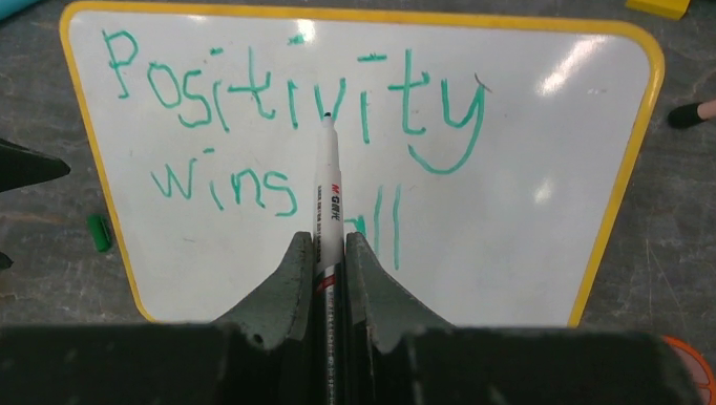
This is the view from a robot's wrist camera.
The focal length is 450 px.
<question>Along the camera's viewing axis, how much farther is point 234,169 than point 638,115 in inches? Return JSON.</question>
<answer>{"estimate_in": 3.1}</answer>
<question>Please verify whether the lens is less than 6.3 inches from point 122,119. Return JSON.</question>
<answer>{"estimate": false}</answer>
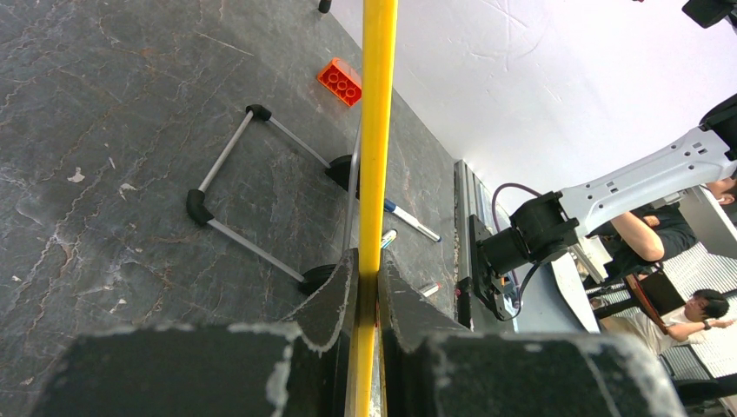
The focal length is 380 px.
<question>Along the camera's viewing axis, how much farther is point 705,62 than point 215,114 in inches? Return JSON.</question>
<answer>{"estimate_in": 14.0}</answer>
<question>Please verify whether the lens is less than 5.9 inches from point 94,25. Return JSON.</question>
<answer>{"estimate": false}</answer>
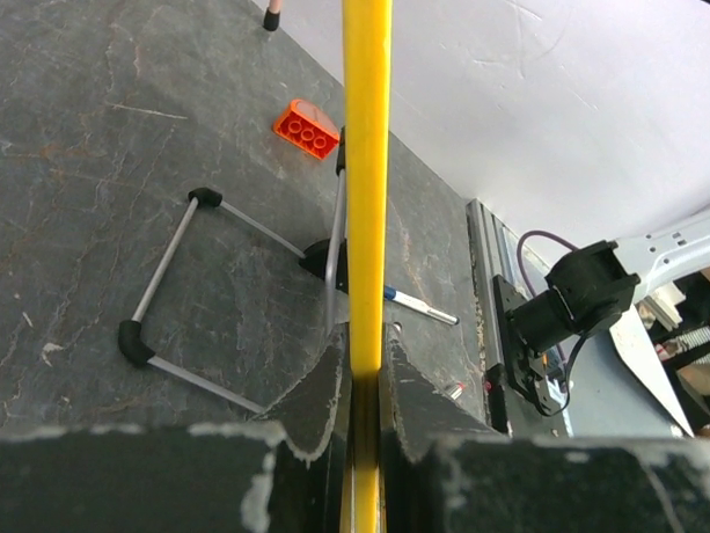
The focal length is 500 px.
<question>Please verify whether the lens is less than 11 inches from point 244,124. Return JSON.</question>
<answer>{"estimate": false}</answer>
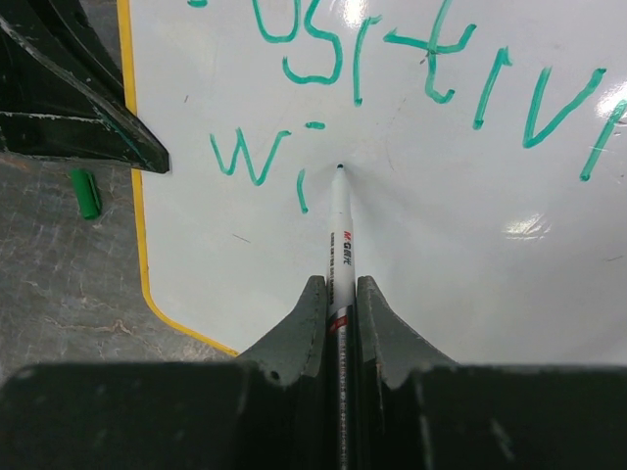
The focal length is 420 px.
<question>Please verify whether the lens is less than 20 inches from point 46,51. Return JSON.</question>
<answer>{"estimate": true}</answer>
